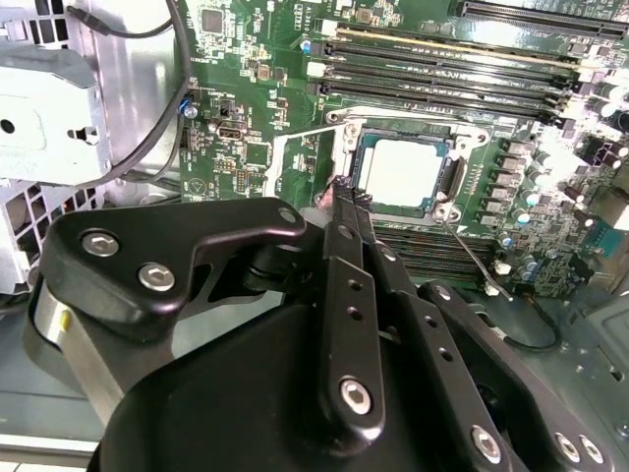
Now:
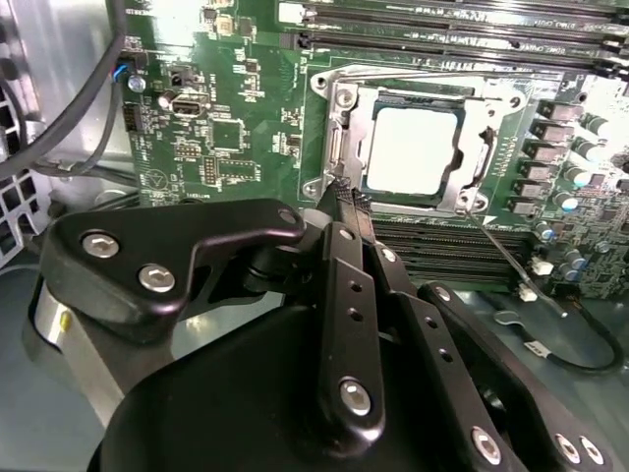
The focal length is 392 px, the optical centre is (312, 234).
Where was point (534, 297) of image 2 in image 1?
[496, 292]
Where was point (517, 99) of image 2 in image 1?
[483, 136]
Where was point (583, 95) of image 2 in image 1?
[532, 136]
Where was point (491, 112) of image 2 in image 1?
[463, 145]
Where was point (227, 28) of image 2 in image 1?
[265, 74]
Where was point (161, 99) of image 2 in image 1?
[210, 125]
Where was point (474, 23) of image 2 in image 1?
[450, 80]
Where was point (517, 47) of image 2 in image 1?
[482, 99]
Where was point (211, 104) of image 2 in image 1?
[247, 130]
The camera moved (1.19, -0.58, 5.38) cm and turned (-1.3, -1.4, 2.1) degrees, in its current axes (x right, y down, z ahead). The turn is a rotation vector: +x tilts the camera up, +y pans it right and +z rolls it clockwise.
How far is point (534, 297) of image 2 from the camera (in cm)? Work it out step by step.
Same point in image 1: (496, 292)
Lens distortion: small
Without the rotation = (496, 292) rotated by (1.3, 1.4, -2.1) degrees = (509, 277)
Parallax in x = 509 - 534 = -25 px
Pixels from centre = 509 - 312 = 197 px
Depth = (focal length × move right - pixels from centre × move ahead) / parallax = (392 × 1.19 - 197 × 5.38) / (-25) = (466.48 - 1059.86) / (-25) = -593.38 / (-25) = 23.7 cm
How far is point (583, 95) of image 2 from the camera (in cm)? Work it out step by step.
Same point in image 1: (532, 136)
Lens distortion: small
Without the rotation = (532, 136) rotated by (1.3, 1.4, -2.1) degrees = (542, 117)
Parallax in x = 542 - 583 = -41 px
Pixels from centre = 542 - 312 = 230 px
Depth = (focal length × move right - pixels from centre × move ahead) / parallax = (392 × 1.19 - 230 × 5.38) / (-41) = (466.48 - 1237.4) / (-41) = -770.92 / (-41) = 18.8 cm
